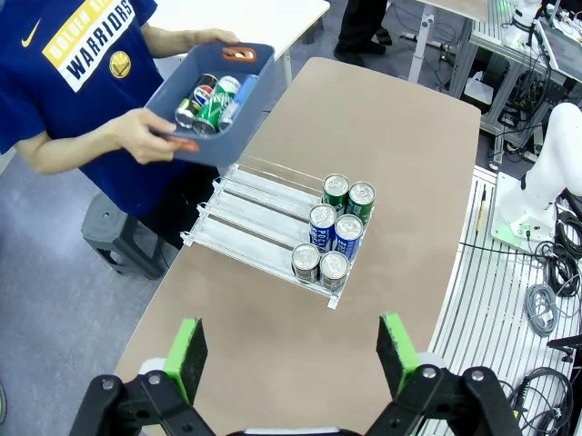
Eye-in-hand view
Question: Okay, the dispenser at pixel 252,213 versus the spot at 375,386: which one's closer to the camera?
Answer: the spot at 375,386

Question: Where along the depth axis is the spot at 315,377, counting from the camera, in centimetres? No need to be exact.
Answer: 60 cm

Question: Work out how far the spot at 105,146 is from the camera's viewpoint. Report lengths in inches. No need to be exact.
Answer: 20 in

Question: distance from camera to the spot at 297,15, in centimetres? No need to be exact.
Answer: 117 cm

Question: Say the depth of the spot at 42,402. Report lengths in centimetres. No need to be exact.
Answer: 130 cm

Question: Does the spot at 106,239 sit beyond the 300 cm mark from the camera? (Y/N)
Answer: N

